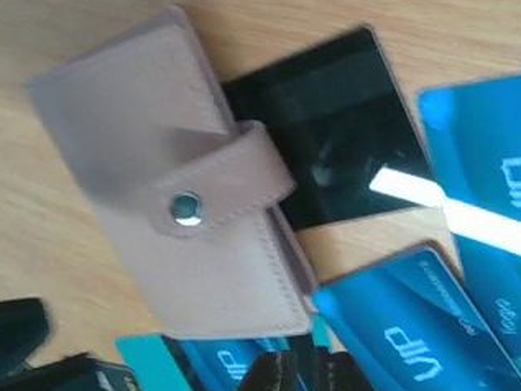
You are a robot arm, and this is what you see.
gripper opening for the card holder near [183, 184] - 10.6 cm
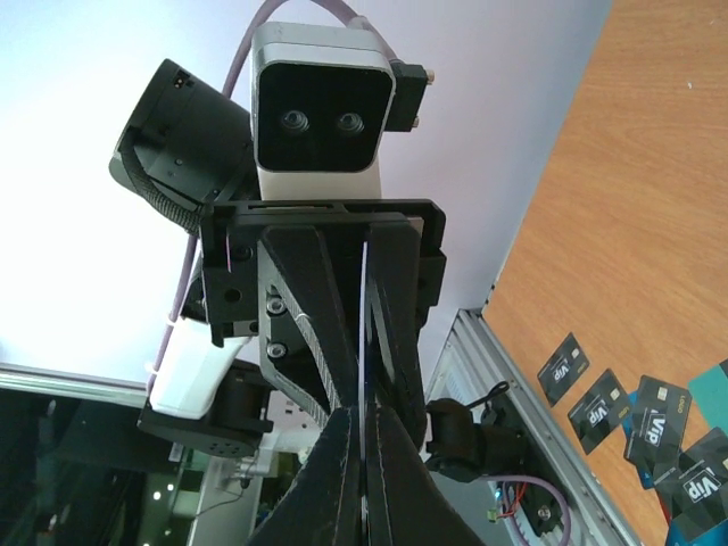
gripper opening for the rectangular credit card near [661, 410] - 4.8 cm
